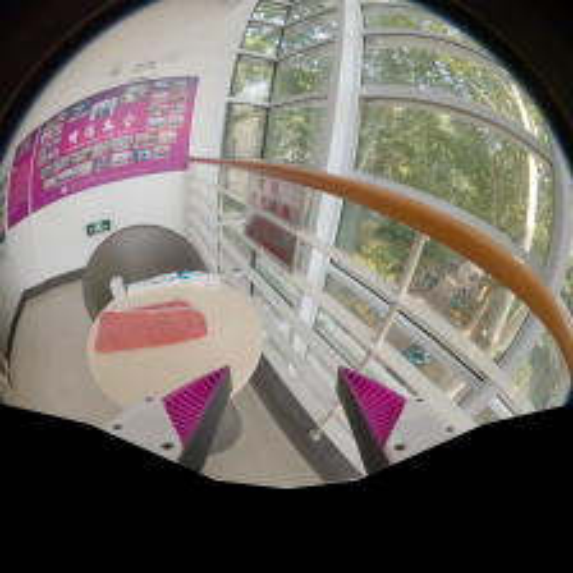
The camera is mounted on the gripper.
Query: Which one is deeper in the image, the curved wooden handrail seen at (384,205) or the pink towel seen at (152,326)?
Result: The pink towel is more distant.
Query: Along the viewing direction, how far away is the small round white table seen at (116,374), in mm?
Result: 420 millimetres.
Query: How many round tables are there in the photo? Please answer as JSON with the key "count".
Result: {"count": 1}
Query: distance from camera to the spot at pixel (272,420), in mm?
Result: Around 1129 millimetres.
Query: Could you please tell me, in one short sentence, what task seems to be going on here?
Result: The gripper seems to be approaching a round table to handle or fold the cloth on it.
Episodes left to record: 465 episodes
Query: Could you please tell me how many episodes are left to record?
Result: 465 episodes
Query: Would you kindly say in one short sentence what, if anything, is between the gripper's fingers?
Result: The gripper is open and isn't holding anything.
